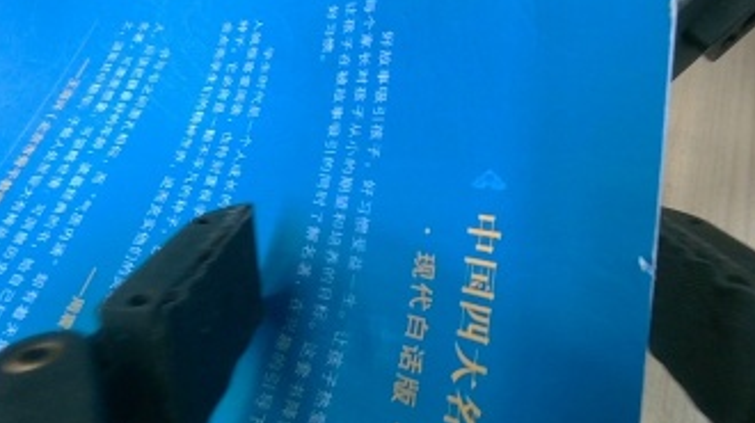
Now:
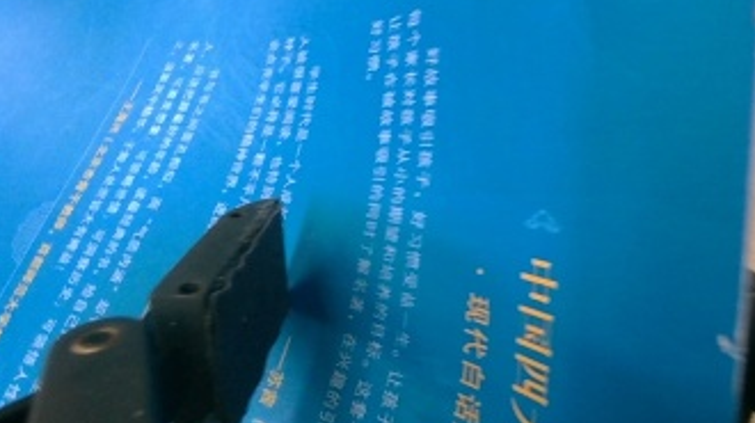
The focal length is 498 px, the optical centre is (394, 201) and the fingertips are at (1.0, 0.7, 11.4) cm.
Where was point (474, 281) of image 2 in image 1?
[421, 240]
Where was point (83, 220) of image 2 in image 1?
[22, 195]
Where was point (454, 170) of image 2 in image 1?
[405, 138]
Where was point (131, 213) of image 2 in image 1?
[74, 188]
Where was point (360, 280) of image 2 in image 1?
[309, 246]
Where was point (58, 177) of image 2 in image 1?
out of view
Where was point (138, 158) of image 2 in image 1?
[83, 134]
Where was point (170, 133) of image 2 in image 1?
[117, 110]
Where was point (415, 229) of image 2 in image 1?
[364, 197]
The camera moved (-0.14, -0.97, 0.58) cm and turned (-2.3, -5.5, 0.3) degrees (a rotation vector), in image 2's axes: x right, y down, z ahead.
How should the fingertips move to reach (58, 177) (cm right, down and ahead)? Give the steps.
Match in image 1: out of view, so can't triangulate
Depth by eye: about 14.1 cm
Right of the camera = (x - centre x) * depth / focal length = (58 - 394) * 14.1 / 498 = -9.5 cm
Down from the camera = (y - centre y) * depth / focal length = (177 - 201) * 14.1 / 498 = -0.7 cm
Offset = (right, down, depth) - fingertips = (-9.5, -0.7, 14.1) - (1.0, 0.7, 11.4) = (-10.5, -1.4, 2.7) cm
Between the fingers? no
